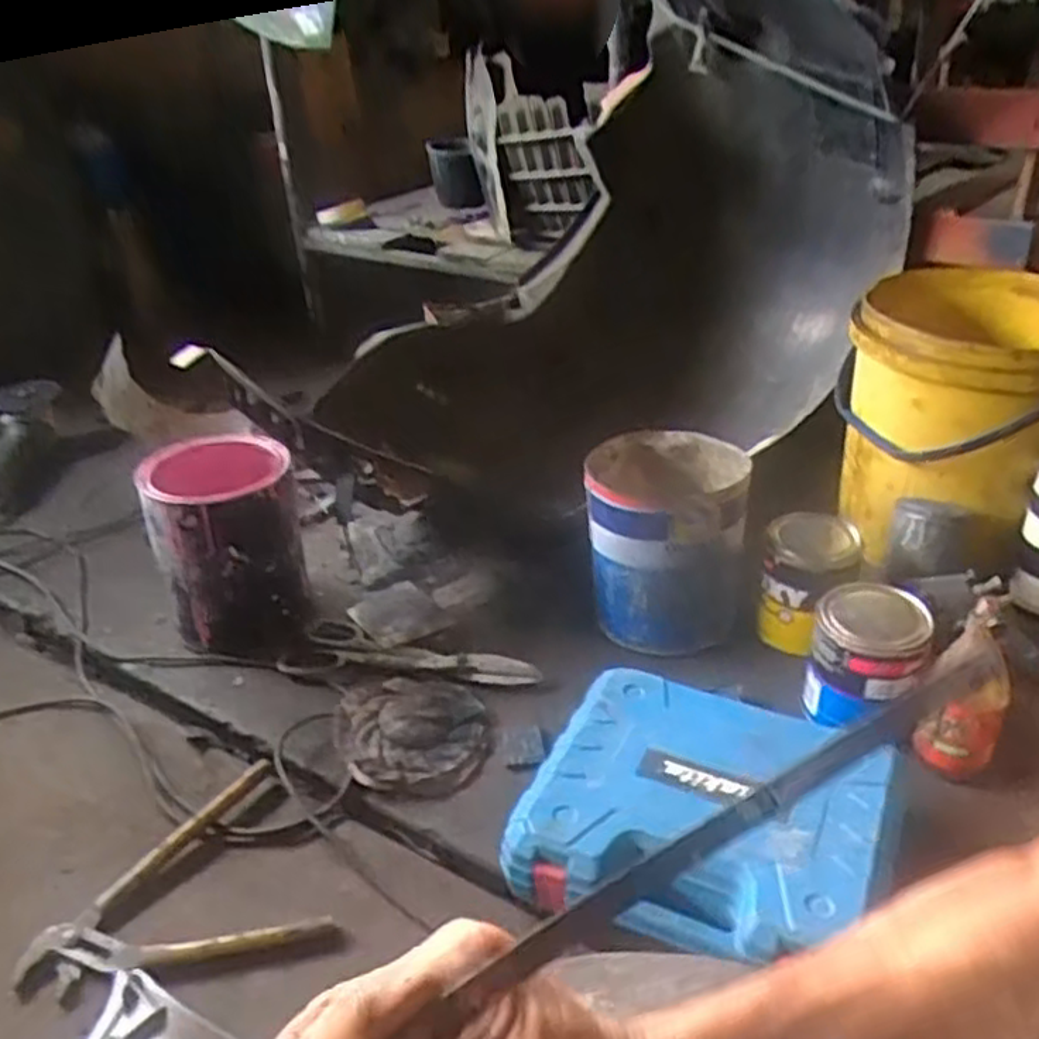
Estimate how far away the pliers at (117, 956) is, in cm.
73.6
